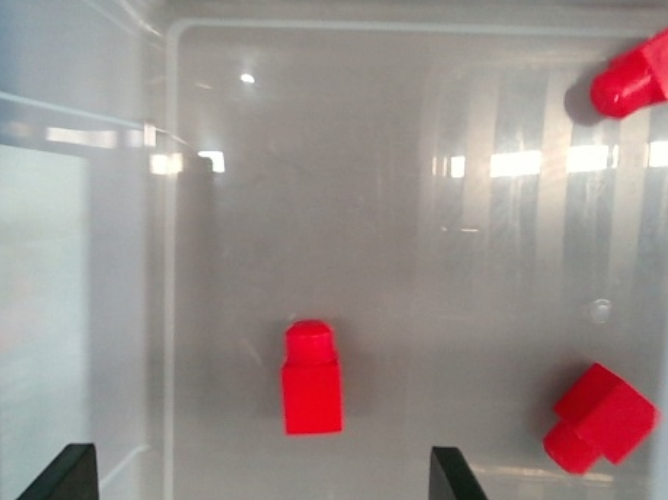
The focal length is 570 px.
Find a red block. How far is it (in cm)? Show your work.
Location: (606, 416)
Endpoints: (559, 465), (633, 386)
Apparent size = sqrt((633 - 559)^2 + (465 - 386)^2) = 108 px
Physical size ≈ 5.8 cm
Distance from the camera = focal length * physical size / apparent size = 570 * 5.8 / 108 = 30.6 cm
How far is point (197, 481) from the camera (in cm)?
34.5
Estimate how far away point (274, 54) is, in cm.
30.9
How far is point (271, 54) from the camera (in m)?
0.31
